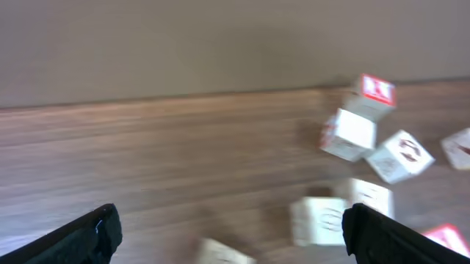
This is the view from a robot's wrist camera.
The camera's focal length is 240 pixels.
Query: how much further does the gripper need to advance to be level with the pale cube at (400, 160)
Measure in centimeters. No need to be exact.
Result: 10 centimeters forward.
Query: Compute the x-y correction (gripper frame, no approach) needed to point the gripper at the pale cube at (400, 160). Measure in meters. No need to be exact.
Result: Shift 0.14 meters right and 0.04 meters down.
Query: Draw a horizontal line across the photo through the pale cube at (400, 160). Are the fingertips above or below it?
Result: The fingertips appear below the pale cube at (400, 160) in the photo.
